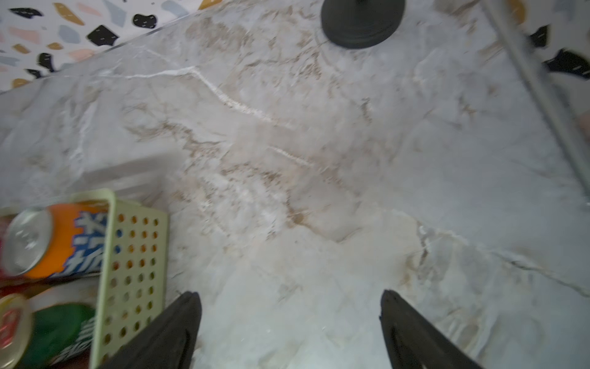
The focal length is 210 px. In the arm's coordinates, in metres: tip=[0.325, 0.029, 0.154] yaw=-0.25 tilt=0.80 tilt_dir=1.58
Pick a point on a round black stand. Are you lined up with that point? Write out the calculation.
Round black stand: at (361, 22)
Spot straight below the gripper: (323, 273)
Offset right in the image: about 0.062 m
Offset up in the image: about 0.294 m
Image right, in the arm's axes = (cos(yaw), sin(yaw)) = (cos(-0.25), sin(-0.25)) = (0.969, -0.247)
Image up, in the arm's axes = (-sin(yaw), cos(yaw)) = (0.247, 0.969)
Move = offset right * image right + offset up * image up = 0.062 * (0.969, -0.247) + 0.294 * (0.247, 0.969) = (0.133, 0.270) m
Target = tip + move = (0.325, 0.029) + (0.133, 0.270) = (0.458, 0.299) m
Length of the move = sqrt(0.133^2 + 0.270^2) = 0.301 m
Lined up (within 0.02 m)? 0.301 >= 0.02, so no
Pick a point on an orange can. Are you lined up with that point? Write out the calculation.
Orange can: at (63, 243)
Spot straight below the gripper: (323, 273)
Offset right in the image: about -0.211 m
Offset up in the image: about 0.025 m
Image right, in the arm's axes = (cos(yaw), sin(yaw)) = (cos(-0.25), sin(-0.25)) = (0.969, -0.247)
Image up, in the arm's axes = (-sin(yaw), cos(yaw)) = (0.247, 0.969)
Move = offset right * image right + offset up * image up = -0.211 * (0.969, -0.247) + 0.025 * (0.247, 0.969) = (-0.198, 0.076) m
Target = tip + move = (0.325, 0.029) + (-0.198, 0.076) = (0.127, 0.105) m
Length of the move = sqrt((-0.198)^2 + 0.076^2) = 0.212 m
Lined up (within 0.02 m)? 0.212 >= 0.02, so no
